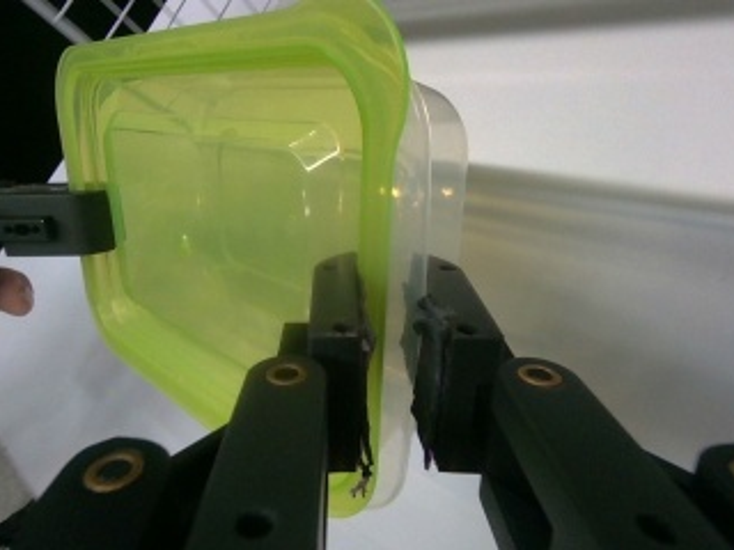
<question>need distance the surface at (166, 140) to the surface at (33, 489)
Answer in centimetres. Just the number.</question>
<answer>25.8</answer>
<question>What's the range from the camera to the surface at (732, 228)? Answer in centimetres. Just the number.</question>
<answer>17.7</answer>
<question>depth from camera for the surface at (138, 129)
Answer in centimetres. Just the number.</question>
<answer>17.5</answer>
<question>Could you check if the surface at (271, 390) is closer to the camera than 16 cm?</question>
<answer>Yep</answer>
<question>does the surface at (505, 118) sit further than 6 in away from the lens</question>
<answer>Yep</answer>
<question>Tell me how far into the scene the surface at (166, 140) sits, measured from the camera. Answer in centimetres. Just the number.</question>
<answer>17.1</answer>
